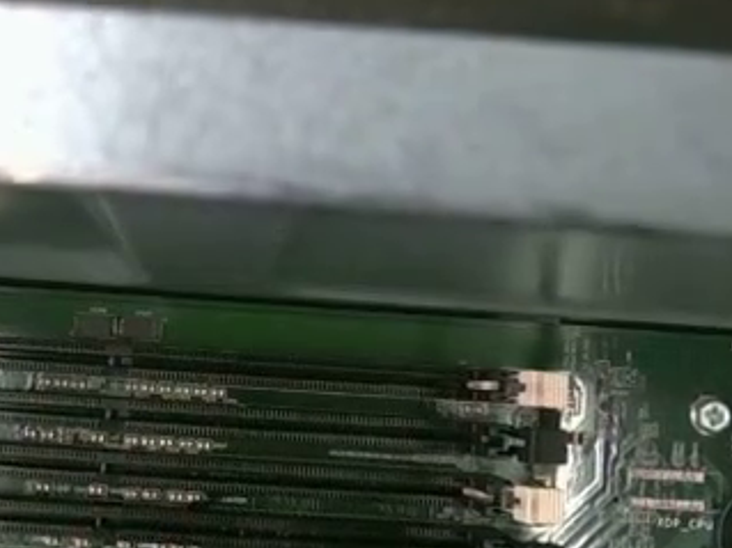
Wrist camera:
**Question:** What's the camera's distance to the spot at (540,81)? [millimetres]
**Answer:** 34 mm

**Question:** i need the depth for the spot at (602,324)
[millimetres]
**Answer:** 192 mm

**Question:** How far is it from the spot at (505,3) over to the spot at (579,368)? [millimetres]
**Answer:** 163 mm

